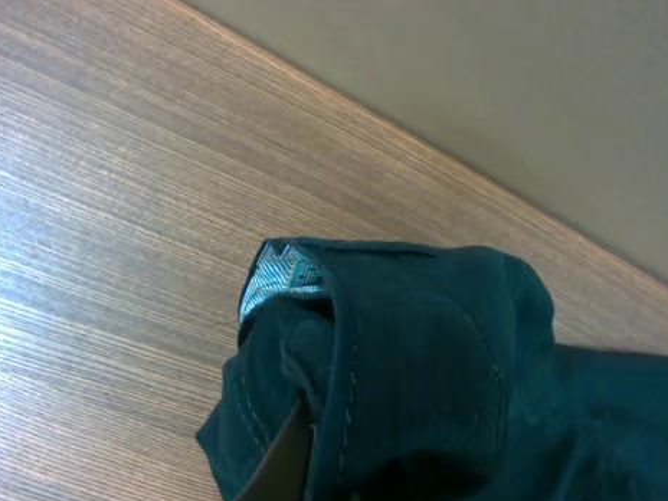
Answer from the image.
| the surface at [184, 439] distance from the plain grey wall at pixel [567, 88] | 32.4 centimeters |
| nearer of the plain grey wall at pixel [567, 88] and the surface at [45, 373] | the surface at [45, 373] |
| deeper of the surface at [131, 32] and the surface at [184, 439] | the surface at [131, 32] |
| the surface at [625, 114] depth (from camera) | 30.3 centimeters |
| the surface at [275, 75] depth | 36.8 centimeters |
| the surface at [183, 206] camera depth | 31.1 centimeters |
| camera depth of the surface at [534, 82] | 30.8 centimeters |
